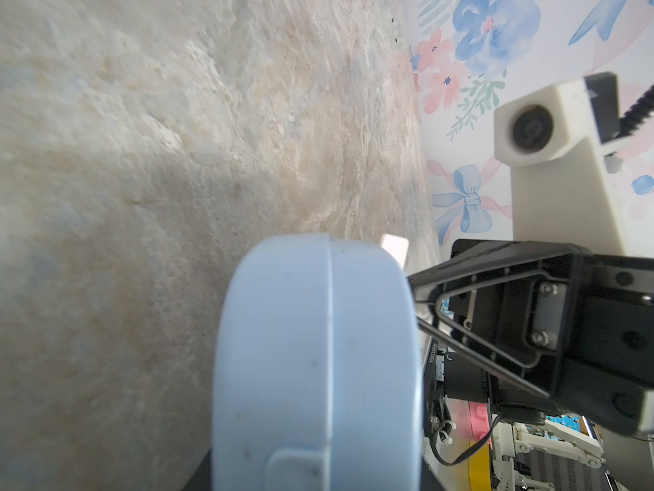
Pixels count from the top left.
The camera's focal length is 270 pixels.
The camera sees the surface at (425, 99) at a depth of 63 cm.
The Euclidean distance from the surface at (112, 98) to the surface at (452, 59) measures 69 cm.
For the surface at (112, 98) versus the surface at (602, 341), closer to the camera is the surface at (112, 98).
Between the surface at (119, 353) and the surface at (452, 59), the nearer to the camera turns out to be the surface at (119, 353).
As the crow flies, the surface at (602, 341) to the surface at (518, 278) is 4 cm.
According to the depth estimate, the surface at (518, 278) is 14 cm from the camera.
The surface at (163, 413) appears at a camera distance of 9 cm.
